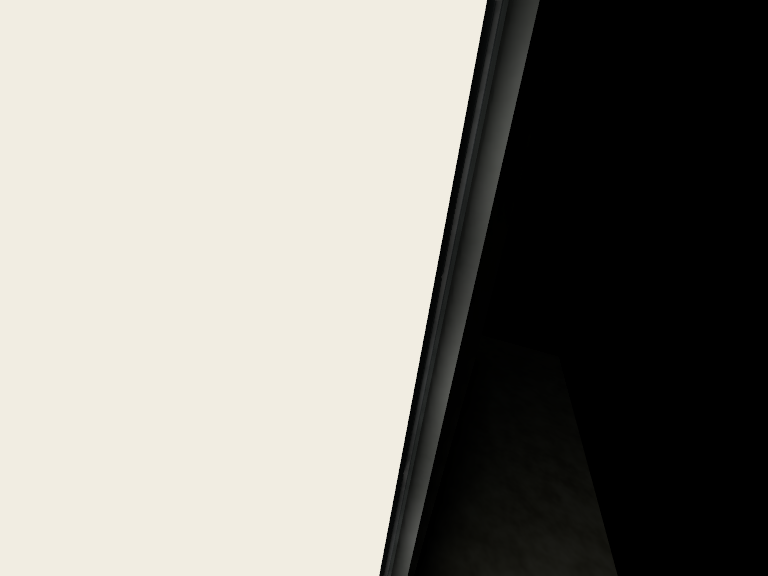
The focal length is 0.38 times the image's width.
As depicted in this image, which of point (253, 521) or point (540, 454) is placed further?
point (540, 454)

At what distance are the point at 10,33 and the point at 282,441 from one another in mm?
235

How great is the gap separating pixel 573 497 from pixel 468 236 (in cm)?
227.8

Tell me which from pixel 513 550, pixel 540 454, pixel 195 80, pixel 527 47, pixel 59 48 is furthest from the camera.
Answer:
pixel 540 454

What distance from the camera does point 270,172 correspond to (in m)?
0.158

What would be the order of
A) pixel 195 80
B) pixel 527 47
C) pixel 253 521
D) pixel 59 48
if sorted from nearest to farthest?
pixel 59 48 < pixel 195 80 < pixel 253 521 < pixel 527 47

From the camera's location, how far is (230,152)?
0.441 feet

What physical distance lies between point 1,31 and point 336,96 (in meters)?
0.147

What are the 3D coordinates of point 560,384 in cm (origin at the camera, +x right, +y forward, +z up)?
(189.1, 331.5, -103.4)

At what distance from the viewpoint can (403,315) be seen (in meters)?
0.465

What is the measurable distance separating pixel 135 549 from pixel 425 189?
409mm

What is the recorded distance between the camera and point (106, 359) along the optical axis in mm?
109

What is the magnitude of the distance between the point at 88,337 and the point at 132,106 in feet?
0.250

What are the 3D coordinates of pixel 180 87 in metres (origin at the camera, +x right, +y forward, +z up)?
(-0.072, 0.110, 0.071)

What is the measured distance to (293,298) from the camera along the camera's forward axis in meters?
0.201

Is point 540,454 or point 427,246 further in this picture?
point 540,454

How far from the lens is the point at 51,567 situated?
0.108 meters

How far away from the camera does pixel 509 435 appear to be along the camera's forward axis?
247.9cm

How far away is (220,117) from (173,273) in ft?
0.217

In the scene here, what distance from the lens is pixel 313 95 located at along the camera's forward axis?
17.4 cm

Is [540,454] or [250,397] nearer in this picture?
[250,397]

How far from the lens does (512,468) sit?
7.124ft

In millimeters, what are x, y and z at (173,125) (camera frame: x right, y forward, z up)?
(-75, 111, 58)
